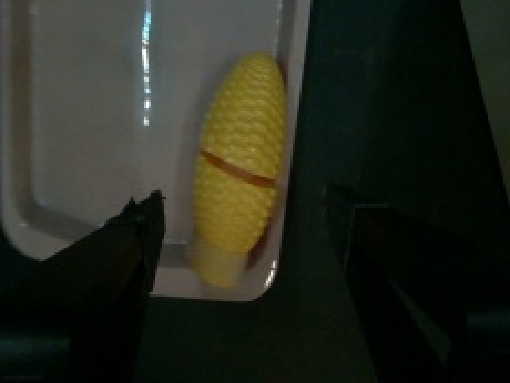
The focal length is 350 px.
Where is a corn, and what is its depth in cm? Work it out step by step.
Location: (238, 162)
Endpoints: (197, 161), (275, 176)
Span in the image = √((275 − 197)² + (176 − 161)²) = 79 px
Physical span ≈ 3.4 cm
Distance from the camera = focal length × physical span ÷ span in the image = 350 × 3.4 ÷ 79 = 15.1 cm
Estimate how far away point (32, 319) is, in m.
0.07
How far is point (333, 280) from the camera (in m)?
0.18
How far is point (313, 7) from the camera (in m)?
0.17
